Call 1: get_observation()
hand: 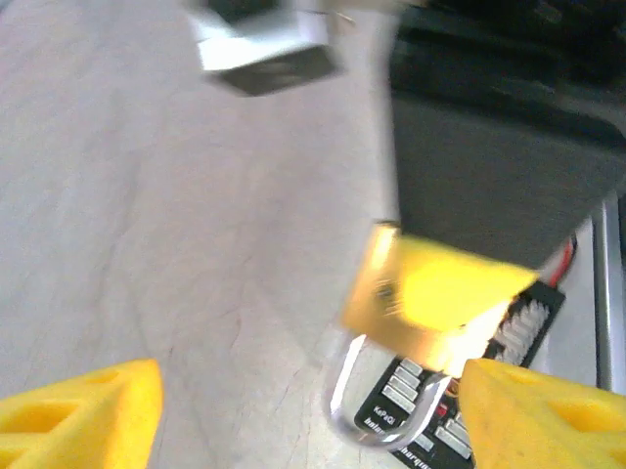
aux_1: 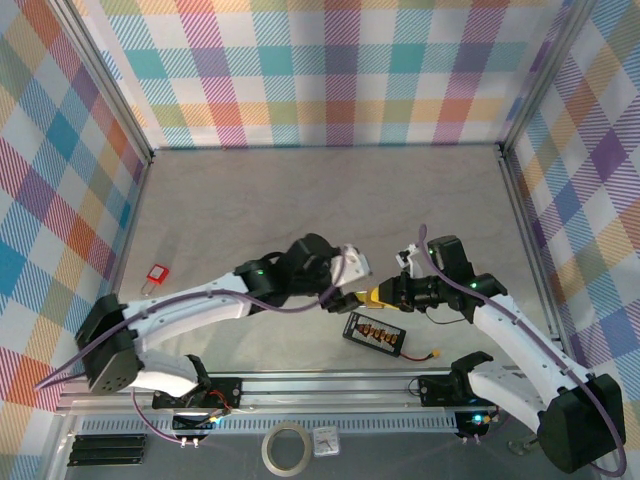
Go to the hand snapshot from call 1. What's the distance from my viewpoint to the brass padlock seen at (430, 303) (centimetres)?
11 cm

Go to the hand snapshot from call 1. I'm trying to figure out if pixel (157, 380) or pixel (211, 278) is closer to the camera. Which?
pixel (157, 380)

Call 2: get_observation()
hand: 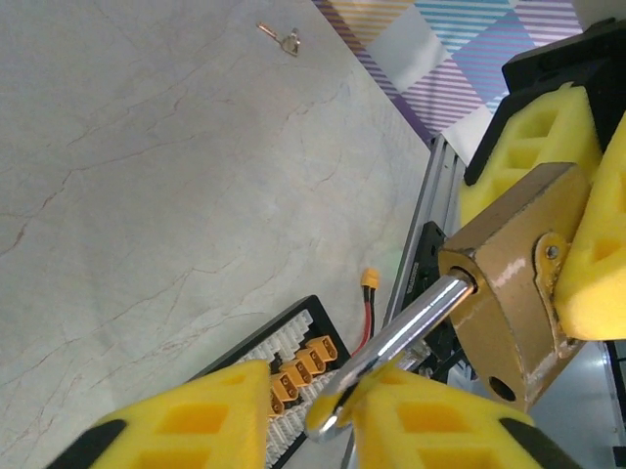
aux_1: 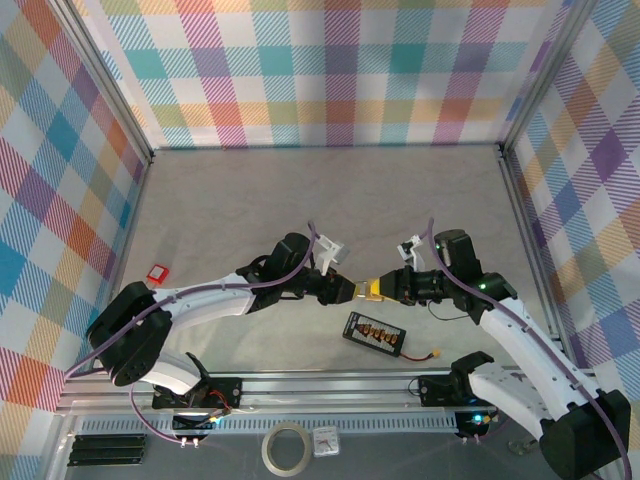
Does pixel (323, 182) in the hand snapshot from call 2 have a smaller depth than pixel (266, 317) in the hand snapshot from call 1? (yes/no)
no

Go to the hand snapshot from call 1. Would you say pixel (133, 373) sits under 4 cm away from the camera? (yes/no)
no

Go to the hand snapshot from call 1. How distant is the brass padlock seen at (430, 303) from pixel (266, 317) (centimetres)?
19 cm

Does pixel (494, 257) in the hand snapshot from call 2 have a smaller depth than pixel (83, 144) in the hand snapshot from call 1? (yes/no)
yes

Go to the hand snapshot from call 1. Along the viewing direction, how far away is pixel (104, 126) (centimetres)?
39 cm

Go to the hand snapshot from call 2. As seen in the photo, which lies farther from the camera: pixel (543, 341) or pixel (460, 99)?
pixel (460, 99)

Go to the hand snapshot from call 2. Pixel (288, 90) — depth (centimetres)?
38 cm

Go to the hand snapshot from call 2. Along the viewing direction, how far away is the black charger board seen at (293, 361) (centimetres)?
24 cm

